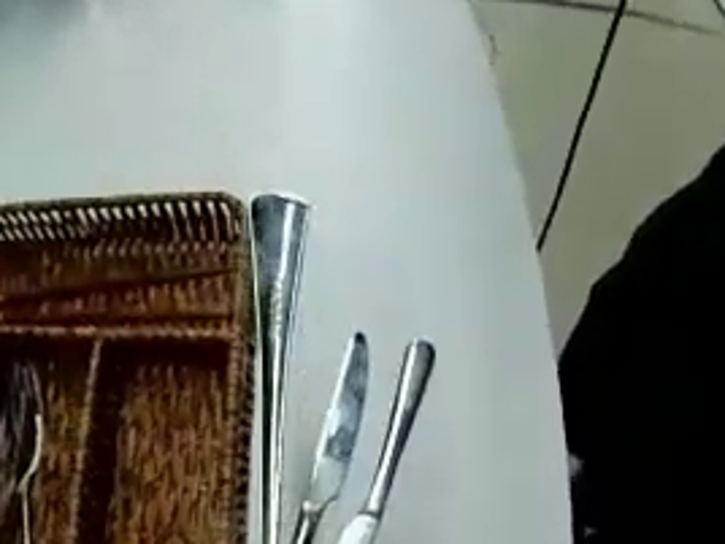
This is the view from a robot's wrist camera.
What's the depth to the brown wicker tray at pixel <160, 404>, in cm? No need to be exact. Answer: 33 cm
How distant is the white table at pixel <188, 79> from the brown wicker tray at pixel <160, 404>, in cm? No need to be exact. Answer: 30 cm
camera to the white table at pixel <188, 79> distance pls
[cm] No need to be exact. Answer: 48 cm
What's the as-the-crow-flies distance from pixel <85, 385> to pixel <504, 87>, in cm? No need to be exact. Answer: 149 cm
Estimate how far from the lens pixel <710, 150> is. [cm] No need to be exact. Answer: 150 cm
Distance from camera: which is greater, pixel <634, 82> or pixel <109, 58>? Answer: pixel <634, 82>
